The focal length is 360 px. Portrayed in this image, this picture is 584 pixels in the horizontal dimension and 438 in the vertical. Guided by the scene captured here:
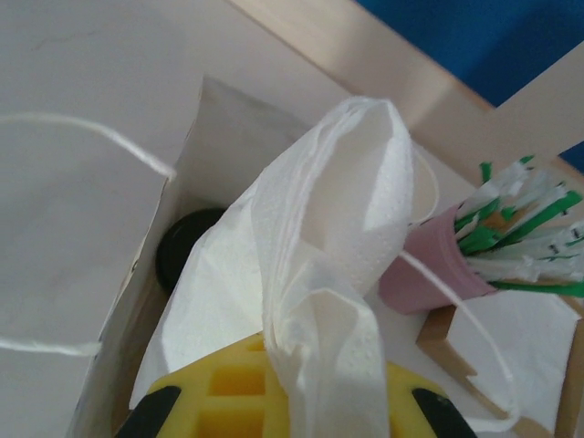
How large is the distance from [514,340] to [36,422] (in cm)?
56.3

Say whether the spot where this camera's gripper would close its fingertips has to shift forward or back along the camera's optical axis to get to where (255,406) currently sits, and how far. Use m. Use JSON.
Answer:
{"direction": "back", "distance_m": 0.035}

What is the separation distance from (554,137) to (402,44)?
10.64 inches

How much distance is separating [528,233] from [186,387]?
39.7 cm

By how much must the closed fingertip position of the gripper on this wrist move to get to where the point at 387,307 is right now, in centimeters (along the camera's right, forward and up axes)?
(13.2, 39.7, -8.7)

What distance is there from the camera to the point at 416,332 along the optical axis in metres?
0.49

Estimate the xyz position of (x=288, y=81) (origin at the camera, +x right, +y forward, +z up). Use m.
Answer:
(-0.002, 0.595, 0.228)

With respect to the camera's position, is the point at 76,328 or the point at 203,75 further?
the point at 203,75

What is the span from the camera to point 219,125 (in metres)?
0.23

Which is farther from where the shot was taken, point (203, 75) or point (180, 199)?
point (203, 75)

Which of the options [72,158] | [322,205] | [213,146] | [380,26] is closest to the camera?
[322,205]

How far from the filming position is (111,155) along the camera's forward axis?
440mm

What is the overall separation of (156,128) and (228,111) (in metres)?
0.30

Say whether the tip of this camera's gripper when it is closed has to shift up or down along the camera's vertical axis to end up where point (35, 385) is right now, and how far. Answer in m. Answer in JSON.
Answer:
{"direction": "down", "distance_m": 0.120}

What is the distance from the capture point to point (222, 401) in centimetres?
6.0

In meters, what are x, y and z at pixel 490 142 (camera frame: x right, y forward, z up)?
(0.335, 0.596, 0.128)

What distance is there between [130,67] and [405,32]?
1.316 ft

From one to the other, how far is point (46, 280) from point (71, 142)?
16.8cm

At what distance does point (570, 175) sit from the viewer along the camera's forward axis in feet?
1.88

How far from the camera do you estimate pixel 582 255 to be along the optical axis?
1.043 ft

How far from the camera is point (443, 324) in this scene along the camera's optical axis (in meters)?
0.46

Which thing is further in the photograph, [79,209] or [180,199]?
[79,209]

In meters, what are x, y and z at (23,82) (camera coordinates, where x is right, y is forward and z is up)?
(-0.329, 0.437, 0.168)

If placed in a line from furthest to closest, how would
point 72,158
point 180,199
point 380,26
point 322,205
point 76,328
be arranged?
1. point 380,26
2. point 72,158
3. point 76,328
4. point 180,199
5. point 322,205

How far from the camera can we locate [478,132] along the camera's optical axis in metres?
0.59

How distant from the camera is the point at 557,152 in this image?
21.86 inches

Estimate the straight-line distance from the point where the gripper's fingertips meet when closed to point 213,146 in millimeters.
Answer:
179
